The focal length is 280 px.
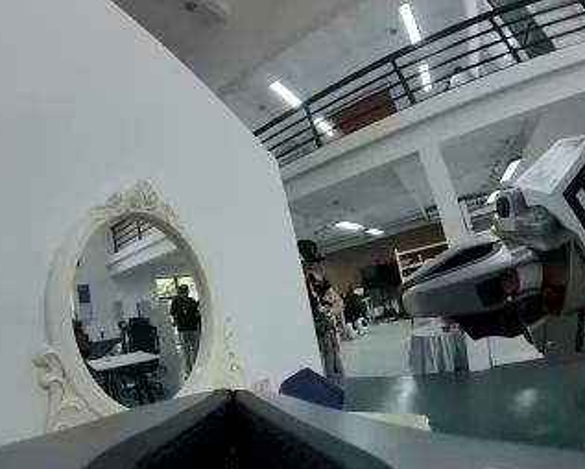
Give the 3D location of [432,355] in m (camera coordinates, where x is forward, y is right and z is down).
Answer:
(2.821, 1.566, 1.258)

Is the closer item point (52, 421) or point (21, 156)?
point (52, 421)

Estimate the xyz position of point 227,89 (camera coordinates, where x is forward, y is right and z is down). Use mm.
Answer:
(4871, -1104, -2745)

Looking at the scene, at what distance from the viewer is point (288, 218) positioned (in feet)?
5.457

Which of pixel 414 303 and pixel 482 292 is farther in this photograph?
pixel 414 303

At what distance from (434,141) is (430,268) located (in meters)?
3.242

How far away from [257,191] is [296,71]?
445.6cm

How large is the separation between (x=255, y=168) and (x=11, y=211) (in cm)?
117.6

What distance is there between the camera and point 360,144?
3405 millimetres

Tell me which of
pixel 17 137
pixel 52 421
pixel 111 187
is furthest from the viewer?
pixel 111 187

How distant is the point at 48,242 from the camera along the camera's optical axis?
19.48 inches

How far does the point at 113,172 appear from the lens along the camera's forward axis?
27.96 inches

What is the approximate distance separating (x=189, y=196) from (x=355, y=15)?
196.86 inches

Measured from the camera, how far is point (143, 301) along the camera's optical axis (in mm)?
709

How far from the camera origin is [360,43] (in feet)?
15.053

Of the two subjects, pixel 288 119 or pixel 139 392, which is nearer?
pixel 139 392

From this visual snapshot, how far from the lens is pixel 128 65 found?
2.894 feet

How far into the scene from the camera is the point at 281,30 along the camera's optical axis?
13.803 feet

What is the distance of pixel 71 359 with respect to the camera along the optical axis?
1.468ft

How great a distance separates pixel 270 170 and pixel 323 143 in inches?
95.68

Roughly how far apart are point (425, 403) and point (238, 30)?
18.038ft

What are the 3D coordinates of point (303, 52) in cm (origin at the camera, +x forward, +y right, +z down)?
(458.6, 30.9, -319.2)

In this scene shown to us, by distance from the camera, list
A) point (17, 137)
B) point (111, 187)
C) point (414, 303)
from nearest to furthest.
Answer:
point (414, 303) → point (17, 137) → point (111, 187)
